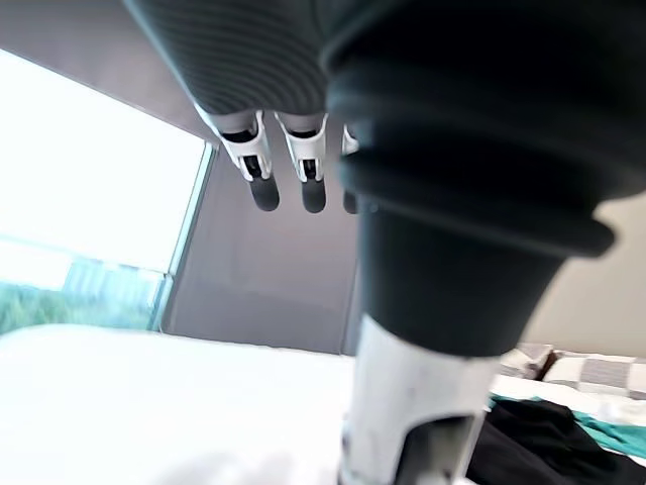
For this image, is the spot at pixel (178, 16) less than 30 mm away from the camera?

no

How far into the scene is the spot at pixel (396, 445), counting from the camera?

75 mm

Is the spot at pixel (188, 63) less than 32 mm from the camera?

no

What's the depth to the spot at pixel (430, 287)?

65 mm

i need the depth for the spot at pixel (509, 313)

66 mm

